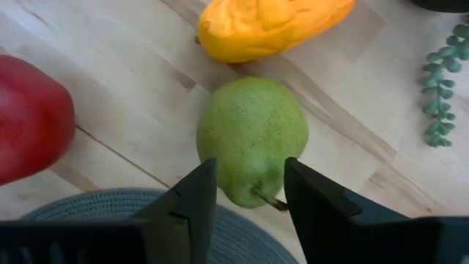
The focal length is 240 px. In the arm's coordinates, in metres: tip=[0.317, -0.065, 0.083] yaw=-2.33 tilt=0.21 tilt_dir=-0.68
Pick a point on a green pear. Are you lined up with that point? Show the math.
Green pear: pixel (253, 139)
Spot straight below the gripper: (254, 161)
Gap right in the image ≈ 0.000 m
Gap up in the image ≈ 0.011 m
Image right, in the arm's axes = (cos(yaw), sin(yaw)) = (cos(-2.33), sin(-2.33)) = (-0.688, -0.725)
Image up, in the arm's axes = (-sin(yaw), cos(yaw)) = (0.725, -0.688)
Move = gap right × image right + gap up × image up = 0.000 × (-0.688, -0.725) + 0.011 × (0.725, -0.688) = (0.008, -0.008) m
Goal = tip + move = (0.317, -0.065) + (0.008, -0.008) = (0.325, -0.073) m
Distance to move = √(0.008² + (-0.008)²) = 0.011 m
Lined up (within 0.02 m)? 0.011 < 0.02, so yes
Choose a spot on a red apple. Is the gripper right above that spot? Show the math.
Red apple: pixel (32, 117)
Spot straight below the gripper: (254, 161)
Gap right in the image ≈ -0.125 m
Gap up in the image ≈ 0.023 m
Image right, in the arm's axes = (cos(yaw), sin(yaw)) = (cos(-2.33), sin(-2.33)) = (-0.688, -0.725)
Image up, in the arm's axes = (-sin(yaw), cos(yaw)) = (0.725, -0.688)
Move = gap right × image right + gap up × image up = -0.125 × (-0.688, -0.725) + 0.023 × (0.725, -0.688) = (0.103, 0.075) m
Goal = tip + move = (0.317, -0.065) + (0.103, 0.075) = (0.420, 0.010) m
Distance to move = √(0.103² + 0.075²) = 0.127 m
Lined up (within 0.02 m)? 0.127 ≥ 0.02, so no
